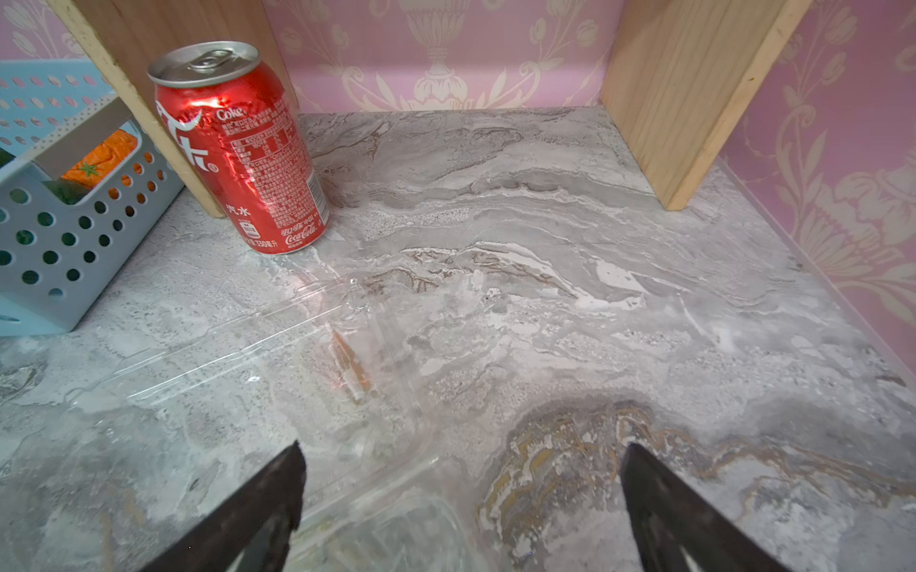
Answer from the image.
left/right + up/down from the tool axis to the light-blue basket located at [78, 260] 9.7 inches to the left, 0.2 inches up.
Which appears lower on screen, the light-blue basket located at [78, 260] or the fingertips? The fingertips.
